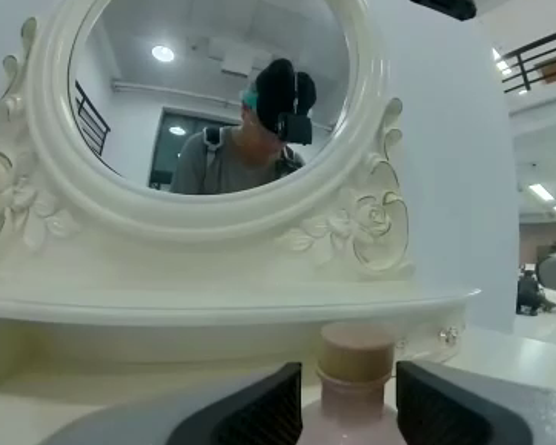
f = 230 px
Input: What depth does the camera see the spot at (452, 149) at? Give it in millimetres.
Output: The spot at (452, 149) sits about 428 millimetres away.
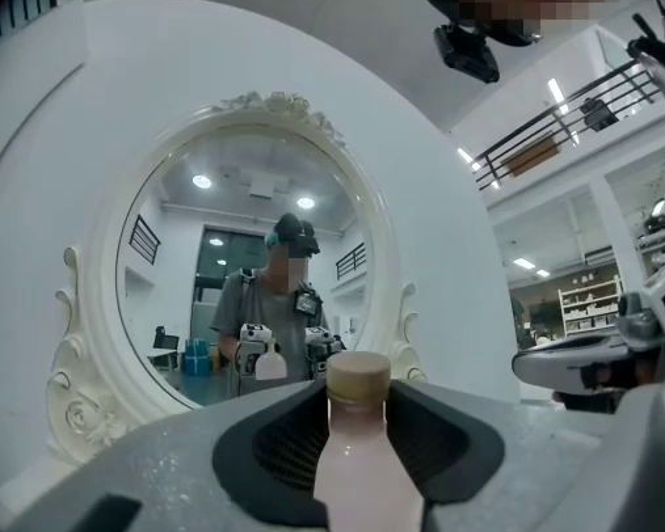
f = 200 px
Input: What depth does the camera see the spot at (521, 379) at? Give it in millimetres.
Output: The spot at (521, 379) sits about 114 millimetres away.
